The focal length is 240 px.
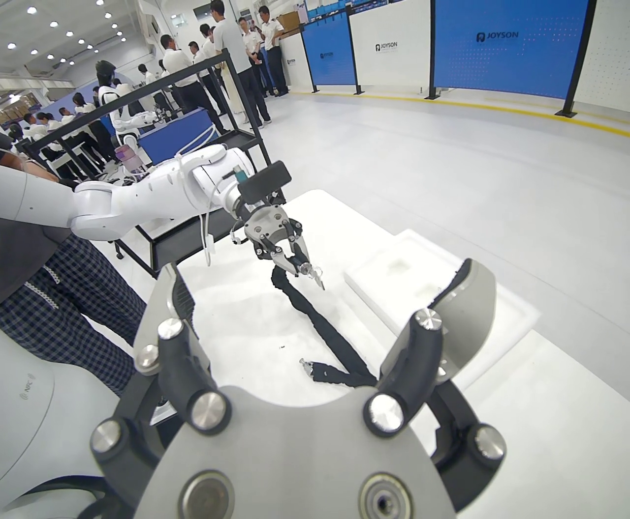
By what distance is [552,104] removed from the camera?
1.918 meters

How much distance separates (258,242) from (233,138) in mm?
1153

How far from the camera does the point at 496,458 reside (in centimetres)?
5.8

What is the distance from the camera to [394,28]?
2713 millimetres

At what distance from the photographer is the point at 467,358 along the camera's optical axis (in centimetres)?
7.9

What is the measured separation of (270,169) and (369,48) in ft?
13.389

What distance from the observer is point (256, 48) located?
4.189 metres

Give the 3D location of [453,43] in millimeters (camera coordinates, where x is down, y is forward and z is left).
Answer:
(-2183, 2276, -1558)

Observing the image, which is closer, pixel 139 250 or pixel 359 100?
pixel 139 250

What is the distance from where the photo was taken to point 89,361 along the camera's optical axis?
2.591 ft

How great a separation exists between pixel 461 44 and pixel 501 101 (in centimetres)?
71.5

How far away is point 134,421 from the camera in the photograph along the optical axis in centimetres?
6.6

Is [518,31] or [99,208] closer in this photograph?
[99,208]

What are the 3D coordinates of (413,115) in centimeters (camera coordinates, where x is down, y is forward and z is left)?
(-157.5, 264.2, -124.0)

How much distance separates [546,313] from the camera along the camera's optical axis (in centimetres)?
90.8

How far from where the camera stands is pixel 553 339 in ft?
2.746

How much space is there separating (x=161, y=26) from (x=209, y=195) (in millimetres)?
6998

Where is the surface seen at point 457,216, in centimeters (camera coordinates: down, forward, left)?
(-21.5, 139.9, -92.5)

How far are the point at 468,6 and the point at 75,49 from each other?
7.045 meters

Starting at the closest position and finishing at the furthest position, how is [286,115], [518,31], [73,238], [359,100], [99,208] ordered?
[99,208] → [73,238] → [518,31] → [359,100] → [286,115]

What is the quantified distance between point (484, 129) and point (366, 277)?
2.394 metres

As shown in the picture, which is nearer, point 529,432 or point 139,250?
point 529,432

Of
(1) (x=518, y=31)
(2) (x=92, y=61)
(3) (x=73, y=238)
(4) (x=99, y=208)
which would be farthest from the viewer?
(2) (x=92, y=61)
